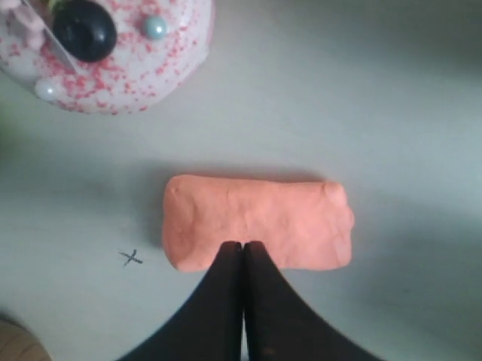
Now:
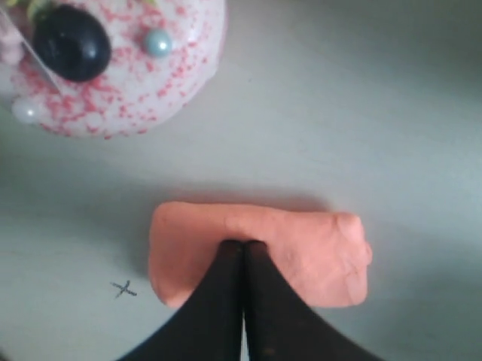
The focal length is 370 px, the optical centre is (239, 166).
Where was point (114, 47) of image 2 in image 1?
[119, 31]
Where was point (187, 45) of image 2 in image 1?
[179, 29]
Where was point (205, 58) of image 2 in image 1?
[195, 40]
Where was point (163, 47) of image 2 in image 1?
[159, 30]
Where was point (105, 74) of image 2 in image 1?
[111, 55]
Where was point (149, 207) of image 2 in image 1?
[153, 182]
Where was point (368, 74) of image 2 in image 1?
[341, 54]
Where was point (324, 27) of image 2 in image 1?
[301, 15]
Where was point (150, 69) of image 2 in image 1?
[149, 50]
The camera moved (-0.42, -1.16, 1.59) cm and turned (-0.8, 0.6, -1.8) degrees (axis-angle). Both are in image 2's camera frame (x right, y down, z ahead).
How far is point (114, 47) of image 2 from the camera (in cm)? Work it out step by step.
Match in image 1: (119, 31)
Lens distortion: small
Without the rotation = (119, 31) rotated by (0.8, -0.6, 1.8) degrees = (118, 21)
Disparity in y = 21 - 47 = -26 px
Pixels from centre = 21 - 166 = -145 px
Depth = (focal length × move down - pixels from centre × move ahead) / disparity = (370 × (-1.16) - (-145) × 1.59) / (-26) = (-429.2 - (-230.55)) / (-26) = -198.65 / (-26) = 7.6 cm
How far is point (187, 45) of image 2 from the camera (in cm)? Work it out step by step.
Match in image 1: (179, 29)
Lens distortion: small
Without the rotation = (179, 29) rotated by (0.8, -0.6, 1.8) degrees = (179, 21)
Disparity in y = 21 - 45 = -24 px
Pixels from centre = 21 - 166 = -145 px
Depth = (focal length × move down - pixels from centre × move ahead) / disparity = (370 × (-1.16) - (-145) × 1.59) / (-24) = (-429.2 - (-230.55)) / (-24) = -198.65 / (-24) = 8.3 cm
